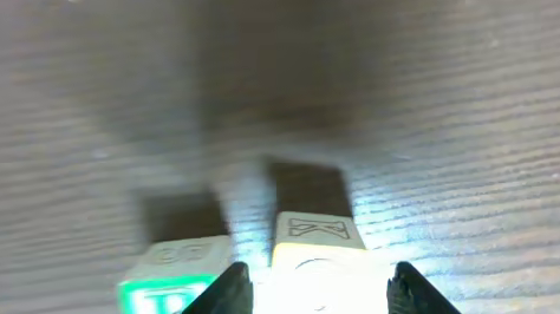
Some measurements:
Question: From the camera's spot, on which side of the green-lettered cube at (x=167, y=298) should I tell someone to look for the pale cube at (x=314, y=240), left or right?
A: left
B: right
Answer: B: right

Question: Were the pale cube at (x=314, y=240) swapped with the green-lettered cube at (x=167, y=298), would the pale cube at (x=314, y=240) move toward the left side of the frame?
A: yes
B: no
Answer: A: yes

